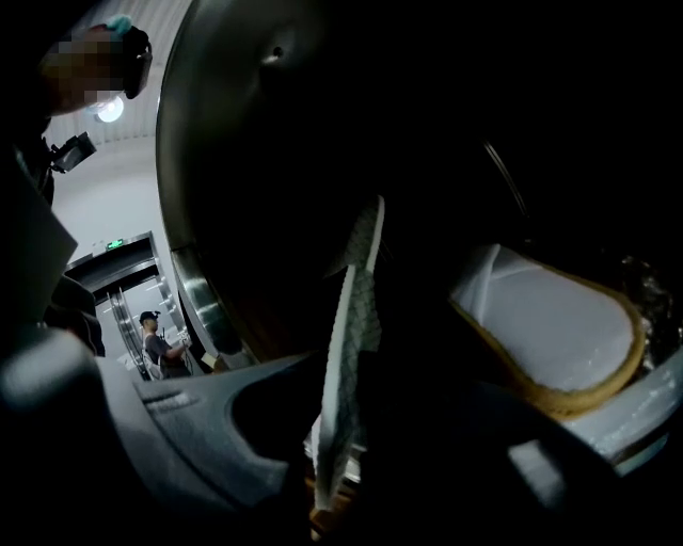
Question: How far does the slipper at [348, 352] lie from the point of view of this shot, in millimetres? Roughly is fine. Answer in a sentence.
Answer: Its depth is about 87 mm.

Question: Estimate how far from the lens the spot at [469, 295] is. (in millimetres) Roughly is fine. Answer in a sentence.
Answer: The depth is 135 mm.

Question: Figure out the depth difference between the spot at [465, 286] and the closer spot at [493, 289]
(in millimetres) Roughly is fine. Tell me briefly.
Answer: Close to 37 mm.

Question: At what distance from the camera does the spot at [470, 305] appear, in millimetres? Roughly is fine. Tell me briefly.
Answer: Estimated at 127 mm.

Question: Measure the spot at [469, 295] to the slipper at [348, 352], straight line. (in millimetres) Roughly is fine. Answer in a sentence.
Answer: The distance is about 131 mm.

Question: How far would I have to move to get from the spot at [493, 289] to the spot at [465, 286] in a straight line, in millimetres? Roughly is fine. Tell me briefly.
Answer: ~37 mm

